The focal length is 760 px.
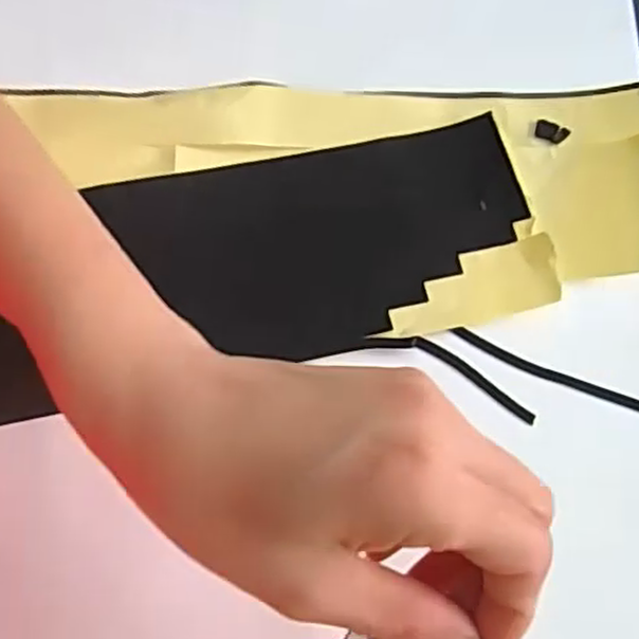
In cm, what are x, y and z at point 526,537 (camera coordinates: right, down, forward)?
(5.6, 5.9, 20.1)

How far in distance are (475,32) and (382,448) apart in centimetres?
35.0

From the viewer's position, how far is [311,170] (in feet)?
1.269

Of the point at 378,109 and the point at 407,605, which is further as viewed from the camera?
the point at 378,109

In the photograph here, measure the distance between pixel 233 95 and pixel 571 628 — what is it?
30.7cm

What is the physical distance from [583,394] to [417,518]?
0.638 ft

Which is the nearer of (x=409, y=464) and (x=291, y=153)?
(x=409, y=464)

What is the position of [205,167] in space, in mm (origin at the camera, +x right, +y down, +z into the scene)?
(-57, -75, 386)

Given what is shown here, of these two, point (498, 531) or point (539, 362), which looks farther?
point (539, 362)

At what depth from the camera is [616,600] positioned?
1.107ft

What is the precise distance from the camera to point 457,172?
386 mm

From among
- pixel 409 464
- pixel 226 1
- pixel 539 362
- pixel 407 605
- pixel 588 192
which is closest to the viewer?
pixel 409 464

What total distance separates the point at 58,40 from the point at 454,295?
0.280 meters

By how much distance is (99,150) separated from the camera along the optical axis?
1.245 feet

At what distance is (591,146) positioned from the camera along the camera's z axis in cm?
39.9

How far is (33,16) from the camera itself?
1.477 ft

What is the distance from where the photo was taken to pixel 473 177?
38.5 centimetres

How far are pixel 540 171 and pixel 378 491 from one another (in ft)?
0.856

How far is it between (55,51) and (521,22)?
0.902ft

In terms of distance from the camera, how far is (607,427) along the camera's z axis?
1.139 feet

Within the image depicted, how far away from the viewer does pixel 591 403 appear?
349 mm

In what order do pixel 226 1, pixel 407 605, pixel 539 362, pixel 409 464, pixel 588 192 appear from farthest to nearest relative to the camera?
pixel 226 1 → pixel 588 192 → pixel 539 362 → pixel 407 605 → pixel 409 464

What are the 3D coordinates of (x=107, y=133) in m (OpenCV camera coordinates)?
(-0.106, -0.092, 0.385)
